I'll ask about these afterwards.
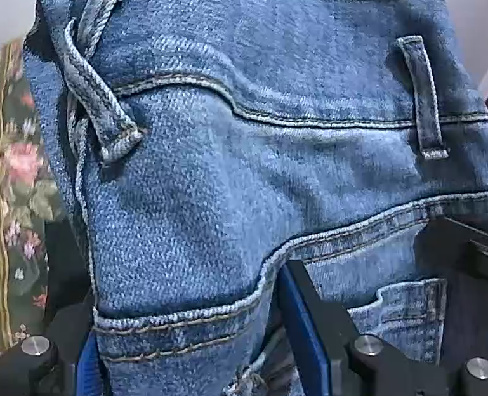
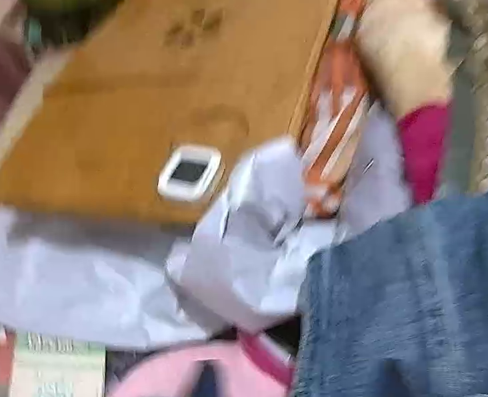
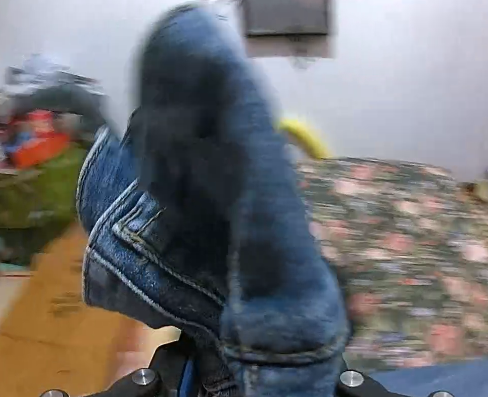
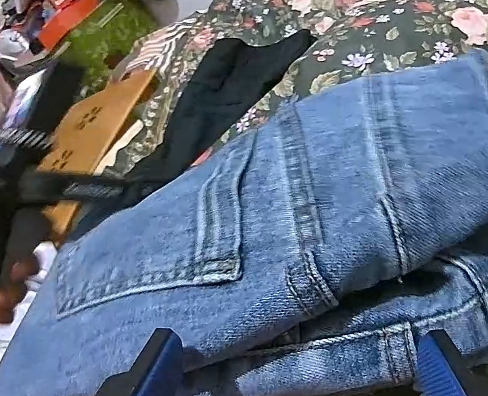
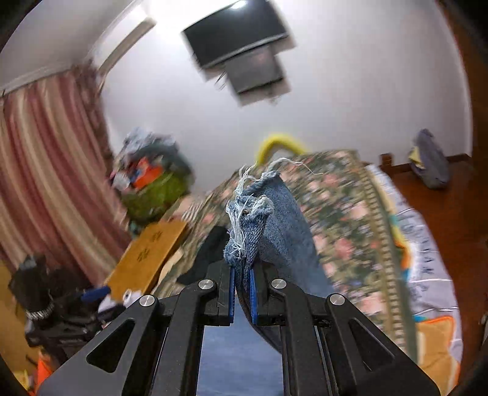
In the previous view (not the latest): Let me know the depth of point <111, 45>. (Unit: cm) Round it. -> around 151 cm
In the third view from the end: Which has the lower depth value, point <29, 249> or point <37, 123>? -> point <37, 123>
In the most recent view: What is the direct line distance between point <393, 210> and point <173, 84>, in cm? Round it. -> around 178 cm
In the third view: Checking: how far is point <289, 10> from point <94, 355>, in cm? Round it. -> around 139 cm
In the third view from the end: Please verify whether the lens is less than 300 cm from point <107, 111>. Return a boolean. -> true
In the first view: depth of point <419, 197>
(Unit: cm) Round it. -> around 15 cm
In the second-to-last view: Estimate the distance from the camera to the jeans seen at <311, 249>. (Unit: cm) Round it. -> around 13 cm
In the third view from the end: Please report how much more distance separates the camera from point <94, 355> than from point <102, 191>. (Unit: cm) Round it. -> around 36 cm
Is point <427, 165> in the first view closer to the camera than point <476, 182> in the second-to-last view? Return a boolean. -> false
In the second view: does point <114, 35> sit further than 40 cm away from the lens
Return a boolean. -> true
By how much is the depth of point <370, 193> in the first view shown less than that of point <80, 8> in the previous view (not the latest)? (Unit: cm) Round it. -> 127 cm
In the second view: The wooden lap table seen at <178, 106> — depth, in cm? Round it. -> around 38 cm
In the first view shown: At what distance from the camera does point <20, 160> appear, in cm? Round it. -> around 38 cm
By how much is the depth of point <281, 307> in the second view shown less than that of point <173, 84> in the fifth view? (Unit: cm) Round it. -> 112 cm
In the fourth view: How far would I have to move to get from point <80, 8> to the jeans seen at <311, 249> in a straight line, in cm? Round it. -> around 166 cm
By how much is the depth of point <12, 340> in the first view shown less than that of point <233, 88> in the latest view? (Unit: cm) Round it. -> 95 cm
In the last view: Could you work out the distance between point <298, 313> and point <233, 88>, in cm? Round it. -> around 148 cm
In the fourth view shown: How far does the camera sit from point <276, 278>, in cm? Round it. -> around 13 cm
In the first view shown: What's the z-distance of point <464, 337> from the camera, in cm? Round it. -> around 14 cm
